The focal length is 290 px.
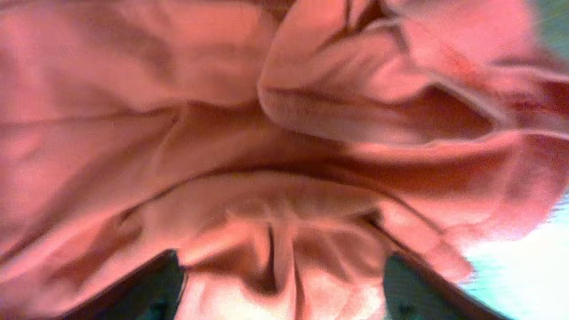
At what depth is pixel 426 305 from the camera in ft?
0.233

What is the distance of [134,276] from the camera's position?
0.072m

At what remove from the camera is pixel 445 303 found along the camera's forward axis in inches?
2.48

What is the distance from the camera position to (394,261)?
90 millimetres

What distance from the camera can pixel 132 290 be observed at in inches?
2.64

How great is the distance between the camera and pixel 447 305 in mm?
62

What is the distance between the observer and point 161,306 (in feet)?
0.274
